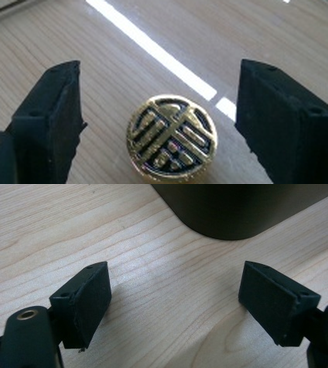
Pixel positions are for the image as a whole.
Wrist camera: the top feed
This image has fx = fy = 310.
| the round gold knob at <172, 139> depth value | 0.11 metres |
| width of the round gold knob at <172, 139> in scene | 0.03 metres |
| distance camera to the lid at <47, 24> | 0.18 metres |
